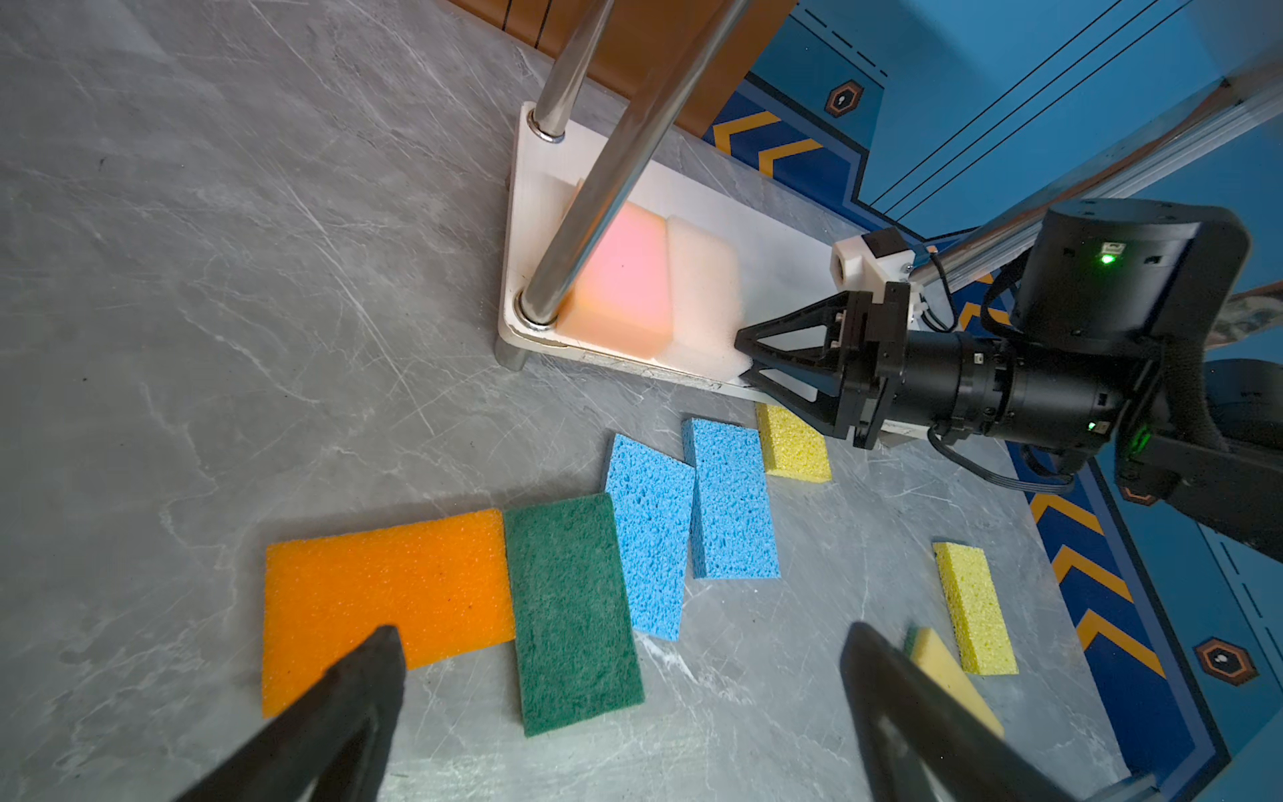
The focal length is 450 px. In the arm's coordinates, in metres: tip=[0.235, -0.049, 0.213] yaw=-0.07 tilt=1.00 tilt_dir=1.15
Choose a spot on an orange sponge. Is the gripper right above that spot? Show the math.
Orange sponge: at (388, 577)
Spot straight below the gripper: (455, 639)
Gap right in the picture ≈ -0.039 m
Gap up in the picture ≈ 0.027 m
Picture right, in the arm's axes = (cos(yaw), sin(yaw)) = (cos(-0.07), sin(-0.07)) = (0.998, -0.070)
Picture up, in the arm's axes = (-sin(yaw), cos(yaw)) = (0.070, 0.998)
Move = gap right · picture right + gap up · picture up = -0.039 · (0.998, -0.070) + 0.027 · (0.070, 0.998) = (-0.037, 0.030) m
New position = tip + move = (0.235, -0.049) + (-0.037, 0.030) = (0.198, -0.019) m
Distance to move = √((-0.037)² + 0.030²) = 0.048 m
Lined up (within 0.02 m)? 0.048 ≥ 0.02, so no
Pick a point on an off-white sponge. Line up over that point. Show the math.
Off-white sponge: at (700, 291)
Spot straight below the gripper: (455, 639)
Gap right in the picture ≈ 0.128 m
Gap up in the picture ≈ 0.210 m
Picture right, in the arm's axes = (cos(yaw), sin(yaw)) = (cos(-0.07), sin(-0.07)) = (0.998, -0.070)
Picture up, in the arm's axes = (-sin(yaw), cos(yaw)) = (0.070, 0.998)
Move = gap right · picture right + gap up · picture up = 0.128 · (0.998, -0.070) + 0.210 · (0.070, 0.998) = (0.142, 0.201) m
New position = tip + move = (0.235, -0.049) + (0.142, 0.201) = (0.377, 0.152) m
Distance to move = √(0.142² + 0.201²) = 0.246 m
Lined up before the move (within 0.02 m)? 0.246 ≥ 0.02, so no
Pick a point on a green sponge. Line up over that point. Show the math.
Green sponge: at (573, 610)
Spot straight below the gripper: (455, 639)
Gap right in the picture ≈ 0.064 m
Gap up in the picture ≈ 0.013 m
Picture right, in the arm's axes = (cos(yaw), sin(yaw)) = (cos(-0.07), sin(-0.07)) = (0.998, -0.070)
Picture up, in the arm's axes = (-sin(yaw), cos(yaw)) = (0.070, 0.998)
Move = gap right · picture right + gap up · picture up = 0.064 · (0.998, -0.070) + 0.013 · (0.070, 0.998) = (0.065, 0.008) m
New position = tip + move = (0.235, -0.049) + (0.065, 0.008) = (0.300, -0.041) m
Distance to move = √(0.065² + 0.008²) = 0.065 m
Lined up before the move (within 0.02 m)? 0.065 ≥ 0.02, so no
